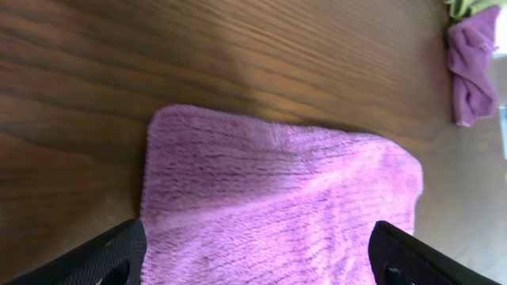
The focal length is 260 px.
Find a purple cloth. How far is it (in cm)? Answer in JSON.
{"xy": [470, 35], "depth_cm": 41.3}
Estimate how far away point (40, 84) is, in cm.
10.8
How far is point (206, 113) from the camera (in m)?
0.153
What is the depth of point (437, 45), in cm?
42.5
